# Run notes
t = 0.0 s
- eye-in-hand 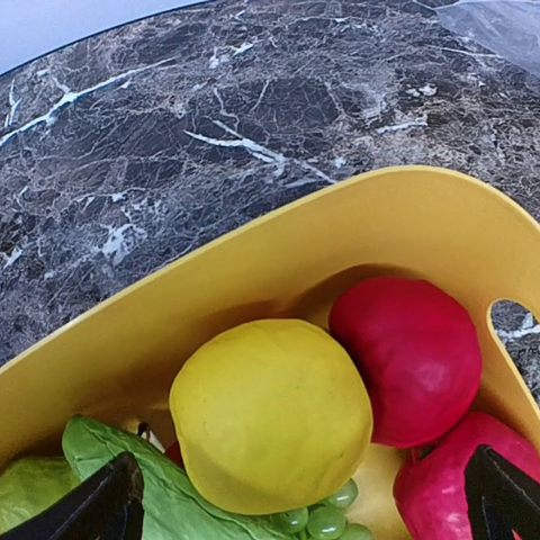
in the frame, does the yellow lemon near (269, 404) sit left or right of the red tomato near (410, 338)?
left
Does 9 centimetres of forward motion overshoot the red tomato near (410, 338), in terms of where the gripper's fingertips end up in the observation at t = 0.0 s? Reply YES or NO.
YES
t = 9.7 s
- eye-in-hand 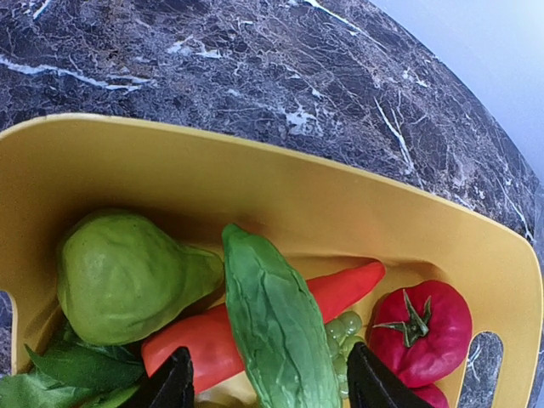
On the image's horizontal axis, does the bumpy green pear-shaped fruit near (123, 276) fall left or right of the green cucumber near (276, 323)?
left
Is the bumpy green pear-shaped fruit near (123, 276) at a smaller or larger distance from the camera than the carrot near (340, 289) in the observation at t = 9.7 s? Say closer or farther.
closer
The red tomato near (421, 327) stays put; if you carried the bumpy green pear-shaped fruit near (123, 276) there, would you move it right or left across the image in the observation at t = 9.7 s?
right
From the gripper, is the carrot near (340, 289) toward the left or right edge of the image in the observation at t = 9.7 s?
right
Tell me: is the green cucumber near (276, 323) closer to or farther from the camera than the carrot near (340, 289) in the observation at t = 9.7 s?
closer
